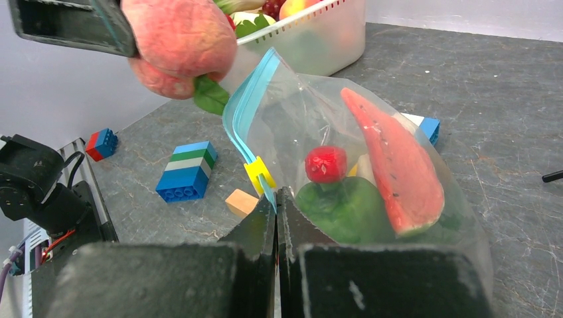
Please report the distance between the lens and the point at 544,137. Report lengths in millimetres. I'd estimate 339 millimetres.
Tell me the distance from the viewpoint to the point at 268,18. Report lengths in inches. Looks like 19.3 inches.
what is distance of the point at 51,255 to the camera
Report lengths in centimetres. Around 42.3 centimetres.
